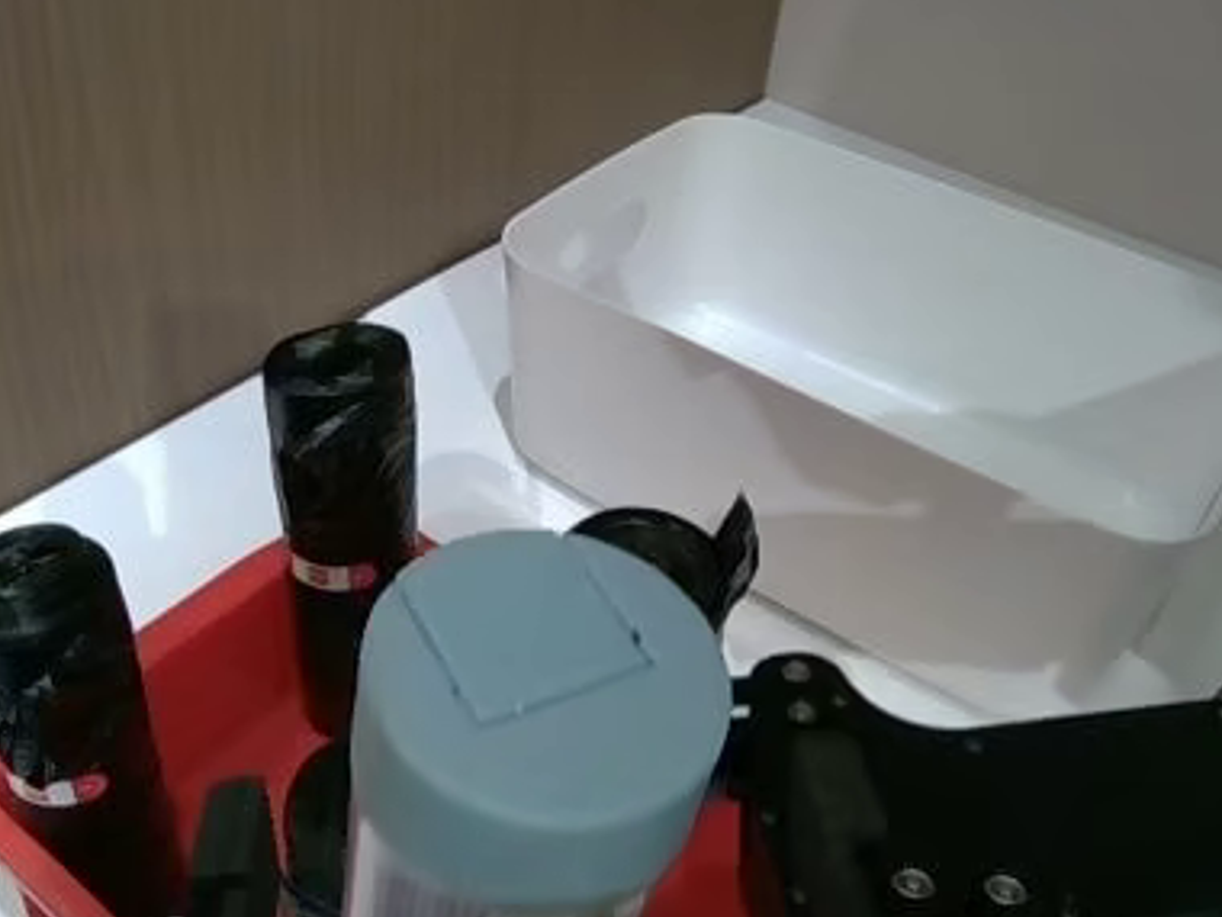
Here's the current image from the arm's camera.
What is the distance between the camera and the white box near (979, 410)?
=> Approximately 632 mm.
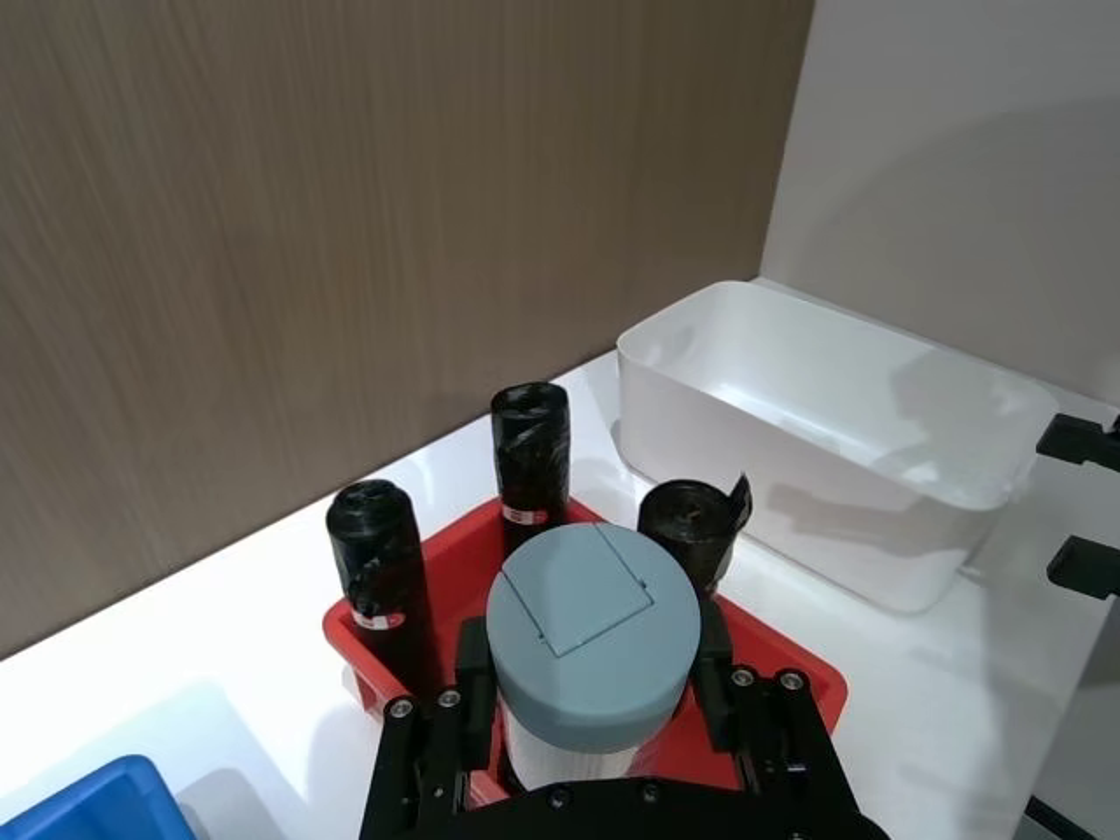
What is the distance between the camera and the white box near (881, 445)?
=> Approximately 626 mm.
